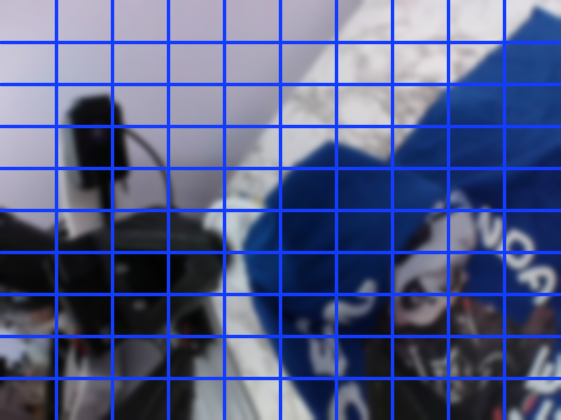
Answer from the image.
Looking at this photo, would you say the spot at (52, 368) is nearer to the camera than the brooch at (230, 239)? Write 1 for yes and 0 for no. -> 0
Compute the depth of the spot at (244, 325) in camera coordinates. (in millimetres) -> 377 mm.
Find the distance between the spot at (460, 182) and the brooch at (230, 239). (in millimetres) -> 216 mm.
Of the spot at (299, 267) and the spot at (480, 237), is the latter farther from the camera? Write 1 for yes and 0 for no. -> 1
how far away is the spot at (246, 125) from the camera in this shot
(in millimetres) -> 618 mm.
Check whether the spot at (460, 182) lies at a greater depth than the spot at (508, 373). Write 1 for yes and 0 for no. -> 1
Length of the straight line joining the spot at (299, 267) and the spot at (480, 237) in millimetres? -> 179 mm.
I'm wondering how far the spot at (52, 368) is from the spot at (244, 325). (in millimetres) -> 3351 mm.
